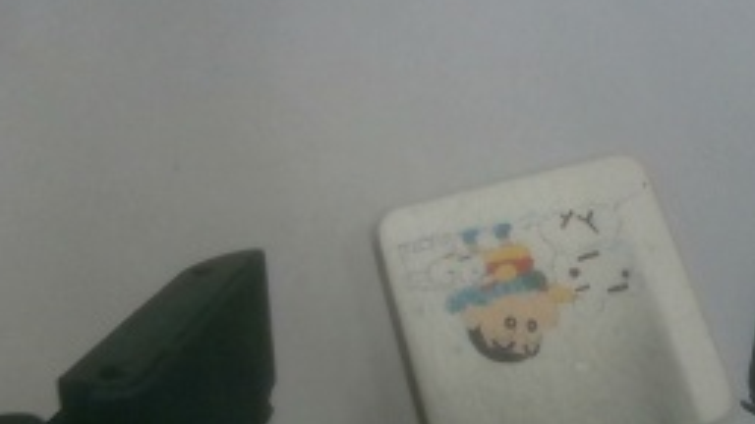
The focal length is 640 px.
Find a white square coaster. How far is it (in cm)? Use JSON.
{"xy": [558, 345], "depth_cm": 12.7}
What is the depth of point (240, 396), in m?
0.086
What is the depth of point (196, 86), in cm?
14.2
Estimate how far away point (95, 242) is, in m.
0.130
